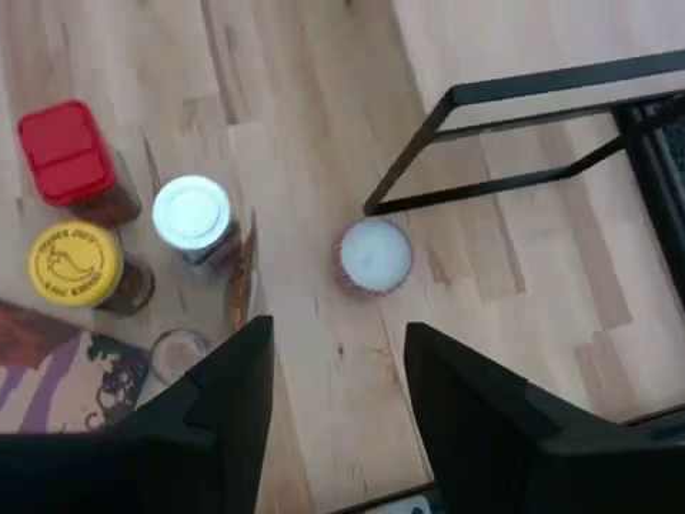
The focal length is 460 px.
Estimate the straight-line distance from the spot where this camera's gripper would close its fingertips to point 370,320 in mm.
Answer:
273

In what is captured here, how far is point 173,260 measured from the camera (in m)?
0.357

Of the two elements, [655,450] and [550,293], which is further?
[550,293]

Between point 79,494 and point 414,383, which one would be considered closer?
point 79,494

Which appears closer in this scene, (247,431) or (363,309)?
(247,431)

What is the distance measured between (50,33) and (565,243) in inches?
19.08

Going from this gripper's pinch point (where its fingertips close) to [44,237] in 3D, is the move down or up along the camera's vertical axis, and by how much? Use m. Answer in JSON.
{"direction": "up", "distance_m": 0.030}

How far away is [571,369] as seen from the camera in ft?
1.329

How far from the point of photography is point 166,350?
28.7cm

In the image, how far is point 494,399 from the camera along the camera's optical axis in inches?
2.77

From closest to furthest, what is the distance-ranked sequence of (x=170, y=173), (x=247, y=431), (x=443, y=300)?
(x=247, y=431)
(x=170, y=173)
(x=443, y=300)

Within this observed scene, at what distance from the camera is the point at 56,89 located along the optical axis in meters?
0.364

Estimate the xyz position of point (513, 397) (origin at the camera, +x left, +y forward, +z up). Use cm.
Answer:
(-2.5, 7.2, -2.1)

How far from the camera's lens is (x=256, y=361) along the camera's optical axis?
3.12 inches

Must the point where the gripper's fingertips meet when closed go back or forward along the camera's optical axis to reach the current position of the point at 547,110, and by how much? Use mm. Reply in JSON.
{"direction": "forward", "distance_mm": 152}

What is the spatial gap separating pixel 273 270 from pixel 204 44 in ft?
0.690

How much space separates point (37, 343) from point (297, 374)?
196 mm

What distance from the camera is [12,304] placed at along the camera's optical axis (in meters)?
0.326

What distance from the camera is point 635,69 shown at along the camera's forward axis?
0.811ft

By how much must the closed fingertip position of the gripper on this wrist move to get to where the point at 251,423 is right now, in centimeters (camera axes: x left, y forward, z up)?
(1.5, -3.5, -0.8)

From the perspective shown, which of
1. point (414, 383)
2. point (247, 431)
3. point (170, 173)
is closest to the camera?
point (247, 431)

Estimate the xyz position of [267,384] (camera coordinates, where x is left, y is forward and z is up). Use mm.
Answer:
(15, 89, -25)

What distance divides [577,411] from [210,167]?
354mm

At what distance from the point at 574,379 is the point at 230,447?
40.8 cm

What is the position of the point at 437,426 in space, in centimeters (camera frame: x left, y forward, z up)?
(-1.8, 8.9, -3.2)

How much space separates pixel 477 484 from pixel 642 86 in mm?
266

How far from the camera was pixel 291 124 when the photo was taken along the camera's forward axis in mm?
399
